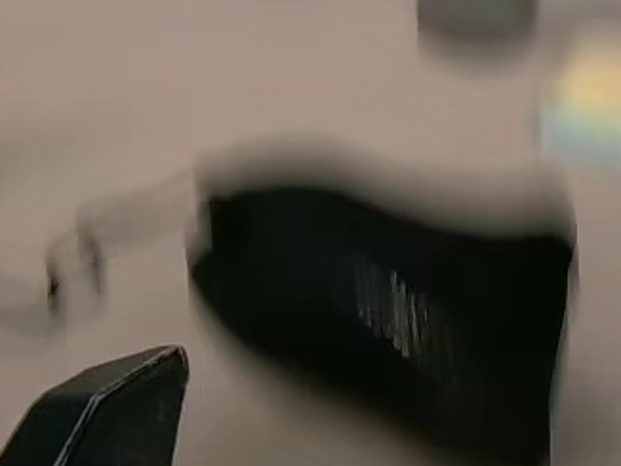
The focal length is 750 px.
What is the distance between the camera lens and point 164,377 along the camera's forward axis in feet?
0.310

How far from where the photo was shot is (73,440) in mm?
70

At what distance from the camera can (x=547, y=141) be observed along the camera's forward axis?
425 mm

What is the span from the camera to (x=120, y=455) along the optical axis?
7.9 centimetres

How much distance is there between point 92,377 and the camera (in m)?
0.084

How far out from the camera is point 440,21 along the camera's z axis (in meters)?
0.498

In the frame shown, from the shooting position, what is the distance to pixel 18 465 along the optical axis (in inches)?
2.66

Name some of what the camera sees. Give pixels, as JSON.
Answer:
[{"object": "pouch", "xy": [391, 312]}]
